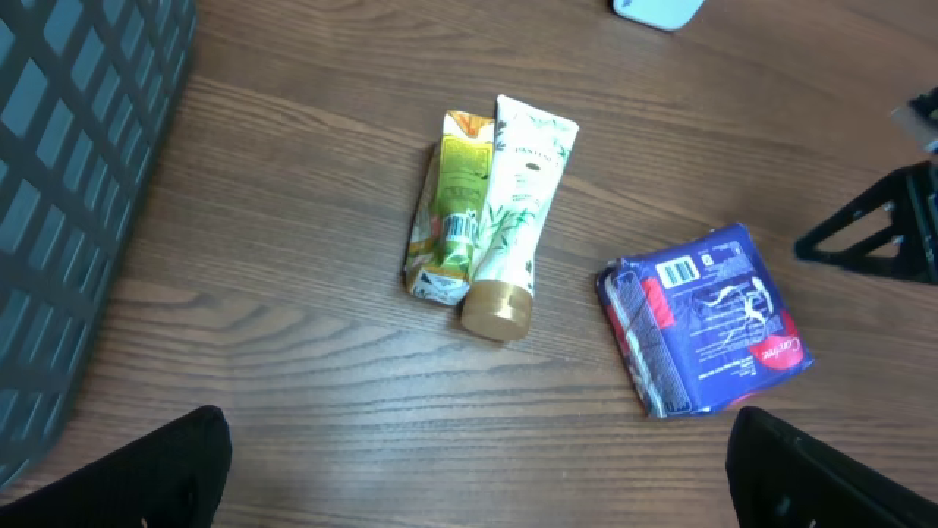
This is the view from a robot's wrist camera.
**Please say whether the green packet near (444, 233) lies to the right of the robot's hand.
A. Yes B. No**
B

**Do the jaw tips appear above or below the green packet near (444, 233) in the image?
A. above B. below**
B

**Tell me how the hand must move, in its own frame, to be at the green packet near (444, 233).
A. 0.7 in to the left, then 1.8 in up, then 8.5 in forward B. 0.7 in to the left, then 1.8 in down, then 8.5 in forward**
B

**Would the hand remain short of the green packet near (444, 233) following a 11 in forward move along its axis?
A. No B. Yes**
A

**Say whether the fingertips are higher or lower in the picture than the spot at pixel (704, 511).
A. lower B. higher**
B

